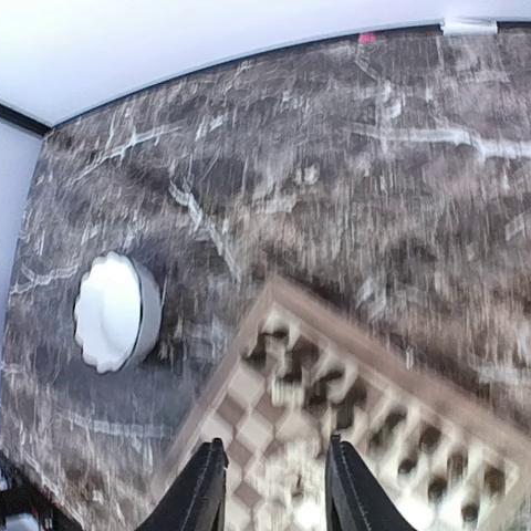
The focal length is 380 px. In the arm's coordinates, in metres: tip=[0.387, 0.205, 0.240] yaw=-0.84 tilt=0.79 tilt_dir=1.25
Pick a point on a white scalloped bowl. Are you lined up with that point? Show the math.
White scalloped bowl: at (118, 303)
Spot straight below the gripper: (397, 385)
Error right in the picture ≈ -0.340 m
Error up in the picture ≈ 0.085 m
Picture right, in the arm's axes = (cos(yaw), sin(yaw)) = (cos(-0.84), sin(-0.84)) = (0.667, -0.745)
Picture up, in the arm's axes = (-sin(yaw), cos(yaw)) = (0.745, 0.667)
Move = error right · picture right + error up · picture up = -0.340 · (0.667, -0.745) + 0.085 · (0.745, 0.667) = (-0.163, 0.310) m
Goal = tip + move = (0.387, 0.205) + (-0.163, 0.310) = (0.224, 0.515) m
Length of the move = √((-0.163)² + 0.310²) = 0.350 m
Lined up (within 0.02 m)? 0.350 ≥ 0.02, so no
